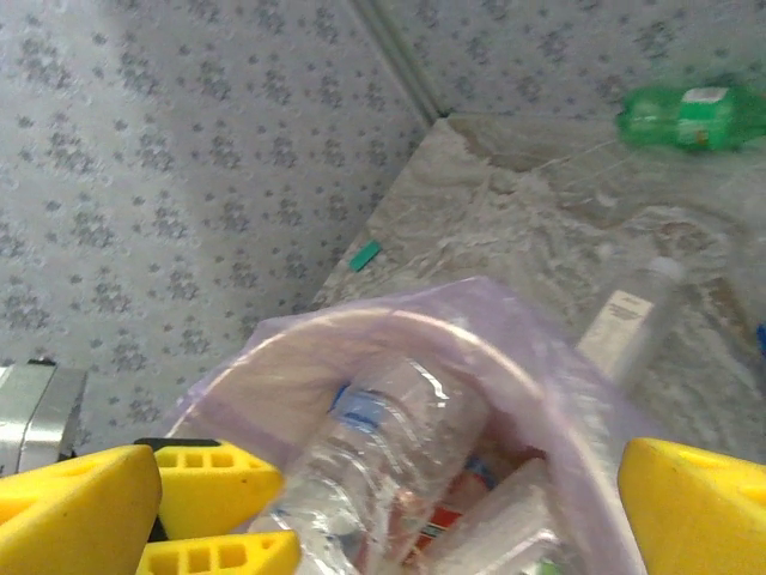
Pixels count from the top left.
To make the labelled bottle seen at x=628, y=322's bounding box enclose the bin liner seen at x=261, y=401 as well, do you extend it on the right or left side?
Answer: left
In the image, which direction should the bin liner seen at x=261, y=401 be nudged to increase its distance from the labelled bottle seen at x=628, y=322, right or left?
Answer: left
